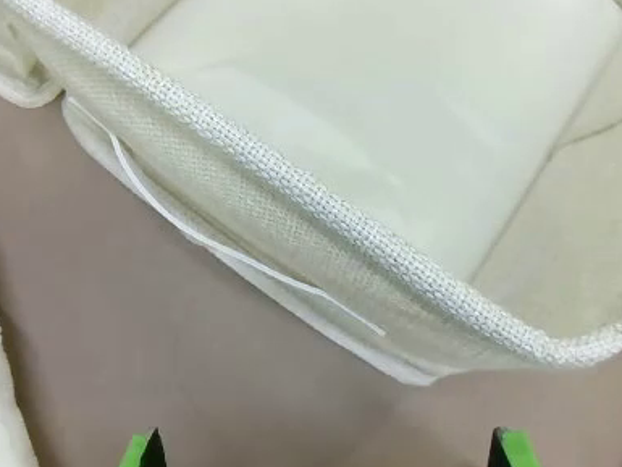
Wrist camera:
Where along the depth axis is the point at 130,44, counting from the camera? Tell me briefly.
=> The depth at the point at 130,44 is 0.268 metres.
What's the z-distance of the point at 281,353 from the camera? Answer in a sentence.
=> Relative to the camera, the point at 281,353 sits at a depth of 0.249 metres.
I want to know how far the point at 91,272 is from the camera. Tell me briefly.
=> The depth of the point at 91,272 is 0.247 metres.
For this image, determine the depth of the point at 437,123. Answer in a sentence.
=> By my estimate, the point at 437,123 is 0.281 metres from the camera.
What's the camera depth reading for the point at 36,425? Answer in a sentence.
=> The camera sees the point at 36,425 at a depth of 0.228 metres.
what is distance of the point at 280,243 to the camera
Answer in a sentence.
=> Relative to the camera, the point at 280,243 sits at a depth of 0.166 metres.
